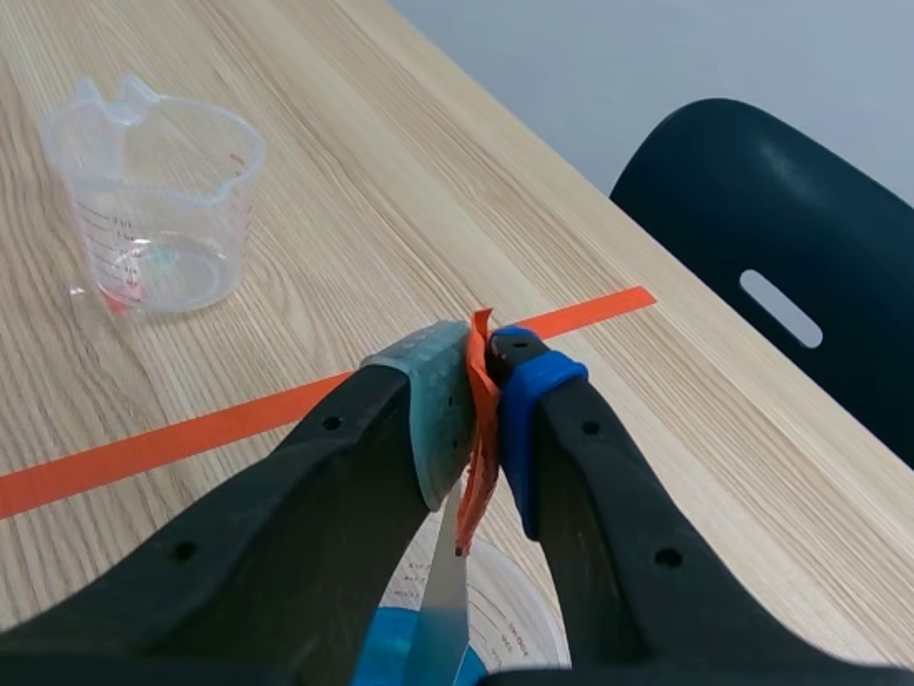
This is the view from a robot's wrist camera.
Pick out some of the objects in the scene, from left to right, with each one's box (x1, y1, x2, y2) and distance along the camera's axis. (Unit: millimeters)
1. orange tape strip: [0, 287, 655, 518], 257 mm
2. clear plastic measuring cup: [42, 75, 264, 312], 305 mm

